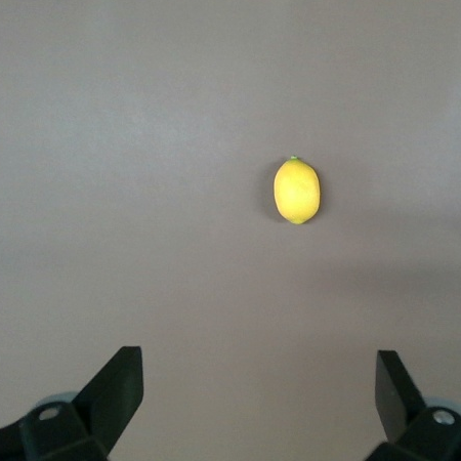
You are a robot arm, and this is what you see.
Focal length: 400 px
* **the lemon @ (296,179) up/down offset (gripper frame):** Up: 8.3 cm.
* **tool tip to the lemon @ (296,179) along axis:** 36.8 cm.
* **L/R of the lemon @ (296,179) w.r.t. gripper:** Right.
